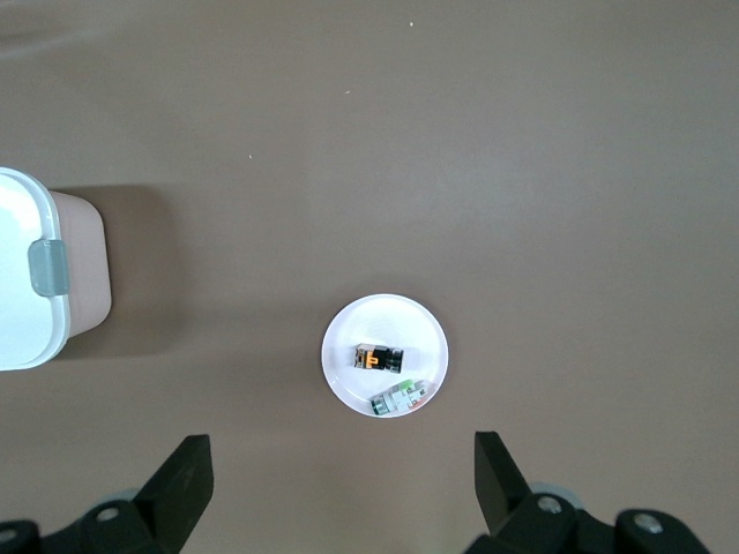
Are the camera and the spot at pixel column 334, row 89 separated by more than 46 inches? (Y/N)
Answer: N
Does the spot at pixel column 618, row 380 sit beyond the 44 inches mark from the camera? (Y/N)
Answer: N
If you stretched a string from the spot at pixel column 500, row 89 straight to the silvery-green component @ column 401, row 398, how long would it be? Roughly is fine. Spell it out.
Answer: eighteen inches
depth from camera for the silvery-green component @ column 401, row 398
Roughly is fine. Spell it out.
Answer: twenty-five inches
